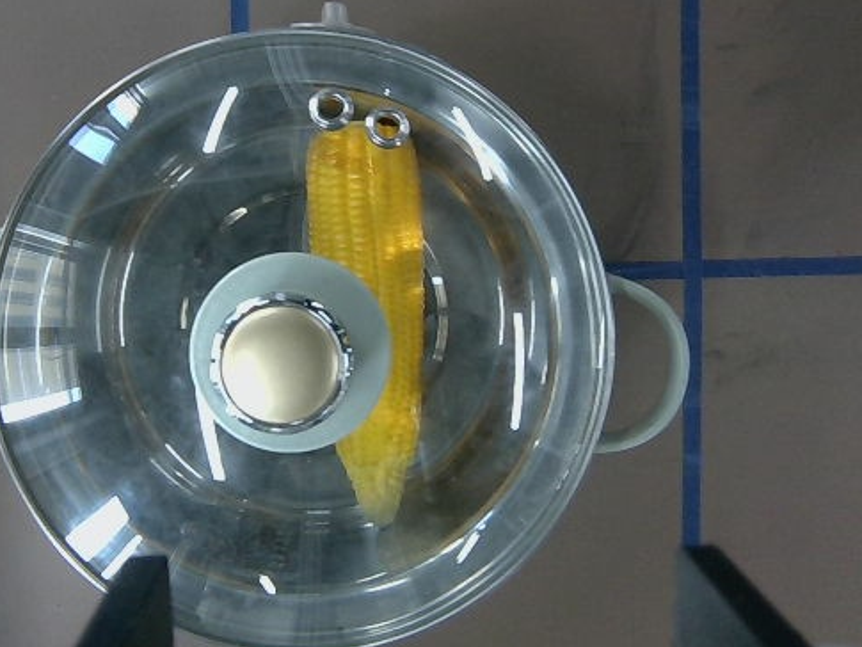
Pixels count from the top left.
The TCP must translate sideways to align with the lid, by 3.0 centimetres left.
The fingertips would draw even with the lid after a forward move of 10.0 centimetres.
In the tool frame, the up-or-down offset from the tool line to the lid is 2.8 centimetres up.
